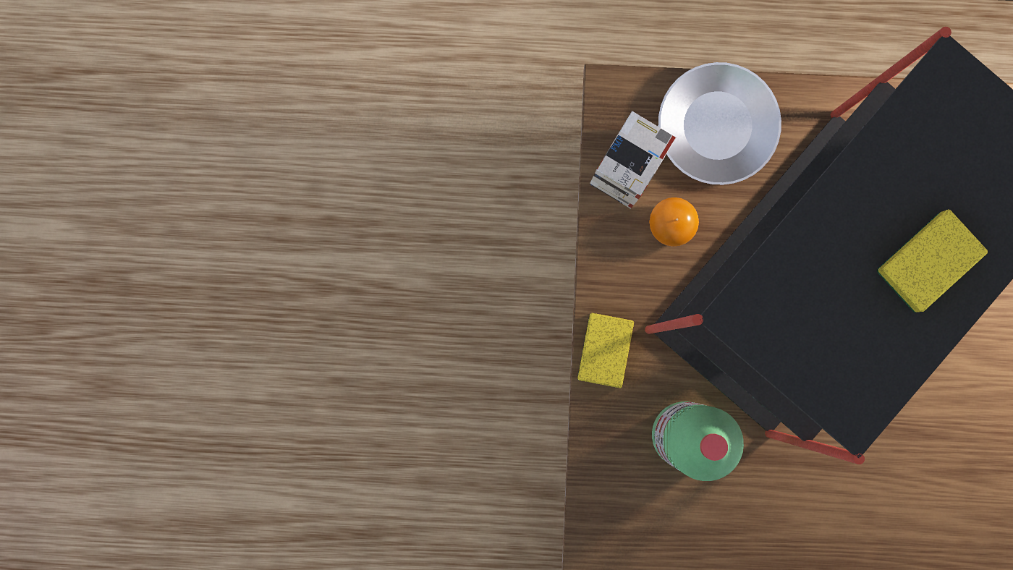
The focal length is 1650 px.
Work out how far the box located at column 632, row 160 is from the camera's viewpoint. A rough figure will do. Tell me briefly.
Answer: 2.0 meters.
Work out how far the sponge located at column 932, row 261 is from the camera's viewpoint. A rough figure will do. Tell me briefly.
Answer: 1.6 meters.
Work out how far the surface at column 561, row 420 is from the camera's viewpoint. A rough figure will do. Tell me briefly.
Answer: 2.8 meters.
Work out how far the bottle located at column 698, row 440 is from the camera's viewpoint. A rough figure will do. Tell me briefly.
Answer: 1.9 meters.
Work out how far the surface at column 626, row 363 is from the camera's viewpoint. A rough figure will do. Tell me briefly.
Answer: 2.2 meters.
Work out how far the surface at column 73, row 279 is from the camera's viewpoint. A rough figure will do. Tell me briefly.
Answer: 2.8 meters.
